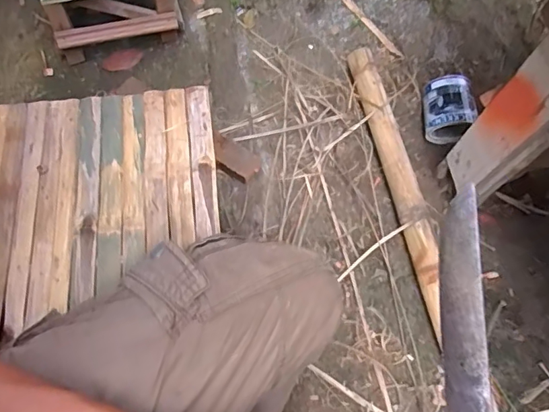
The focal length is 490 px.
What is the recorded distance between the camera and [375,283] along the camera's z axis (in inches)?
41.57

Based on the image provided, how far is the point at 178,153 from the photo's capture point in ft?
2.110

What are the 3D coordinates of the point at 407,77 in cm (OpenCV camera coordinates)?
(33.4, -33.2, 125.3)

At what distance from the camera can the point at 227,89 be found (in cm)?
120.9

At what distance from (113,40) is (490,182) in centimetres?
88.6

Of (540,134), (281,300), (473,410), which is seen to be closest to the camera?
(473,410)

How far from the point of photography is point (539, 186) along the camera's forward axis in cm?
115.7

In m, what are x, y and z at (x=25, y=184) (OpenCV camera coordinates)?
(-0.334, -0.029, 0.622)

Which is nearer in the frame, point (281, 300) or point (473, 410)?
point (473, 410)

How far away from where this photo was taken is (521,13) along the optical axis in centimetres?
134.1

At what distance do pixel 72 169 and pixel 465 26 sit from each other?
3.766 ft

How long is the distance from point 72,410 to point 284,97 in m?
0.935

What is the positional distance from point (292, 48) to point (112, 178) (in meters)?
0.794

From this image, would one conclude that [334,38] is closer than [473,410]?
No

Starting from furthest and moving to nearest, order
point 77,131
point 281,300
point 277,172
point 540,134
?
point 277,172
point 540,134
point 77,131
point 281,300

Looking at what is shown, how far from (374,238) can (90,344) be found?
0.737 metres

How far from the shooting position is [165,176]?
24.87 inches

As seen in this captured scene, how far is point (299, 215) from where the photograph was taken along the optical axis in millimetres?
1088

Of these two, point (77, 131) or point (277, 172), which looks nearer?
point (77, 131)

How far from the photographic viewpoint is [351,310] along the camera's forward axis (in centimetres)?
101.2

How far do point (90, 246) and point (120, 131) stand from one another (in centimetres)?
16.4

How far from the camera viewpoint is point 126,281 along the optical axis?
0.519 m

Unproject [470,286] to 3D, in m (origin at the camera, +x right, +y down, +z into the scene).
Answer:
(0.139, 0.056, 0.367)
